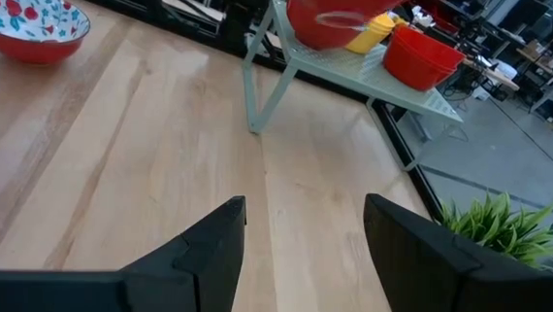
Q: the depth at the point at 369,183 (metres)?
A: 0.514 m
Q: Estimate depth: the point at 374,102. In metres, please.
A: 0.729 m
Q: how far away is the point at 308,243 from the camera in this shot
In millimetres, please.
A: 370 mm
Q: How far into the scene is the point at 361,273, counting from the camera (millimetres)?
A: 374 mm
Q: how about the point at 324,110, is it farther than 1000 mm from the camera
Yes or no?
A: no
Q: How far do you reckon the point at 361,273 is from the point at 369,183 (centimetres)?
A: 17.7 cm
